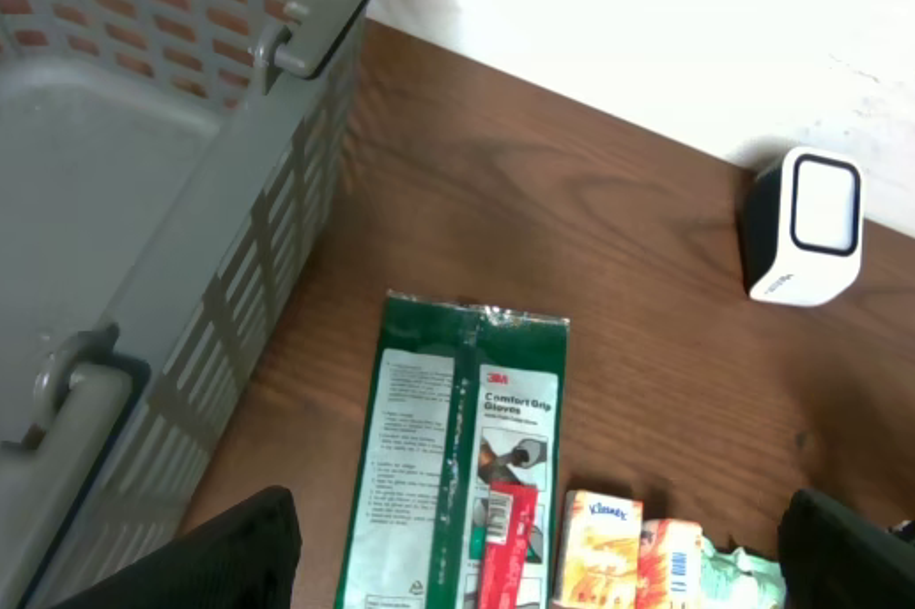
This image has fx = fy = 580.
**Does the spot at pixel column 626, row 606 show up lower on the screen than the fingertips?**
Yes

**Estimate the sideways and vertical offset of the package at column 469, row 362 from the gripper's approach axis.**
Left by 0.048 metres, down by 0.145 metres

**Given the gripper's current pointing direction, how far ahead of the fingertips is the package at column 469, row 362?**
0.295 metres

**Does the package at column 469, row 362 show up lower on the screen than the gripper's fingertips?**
No

